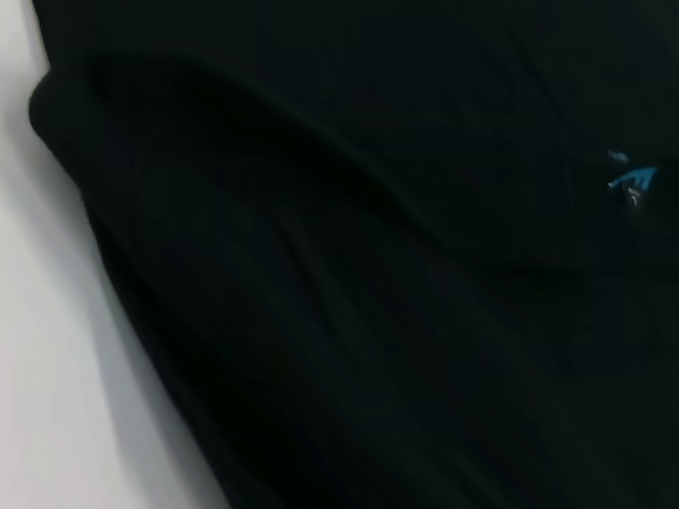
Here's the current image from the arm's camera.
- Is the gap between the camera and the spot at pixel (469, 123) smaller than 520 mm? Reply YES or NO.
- YES
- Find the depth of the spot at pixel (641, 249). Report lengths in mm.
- 370 mm
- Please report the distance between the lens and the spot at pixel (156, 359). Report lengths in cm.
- 19.9 cm
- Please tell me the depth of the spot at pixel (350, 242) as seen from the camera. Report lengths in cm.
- 27.1 cm
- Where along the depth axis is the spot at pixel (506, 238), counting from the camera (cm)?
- 31.8 cm
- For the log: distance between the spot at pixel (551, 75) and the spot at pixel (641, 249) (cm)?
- 9.9 cm
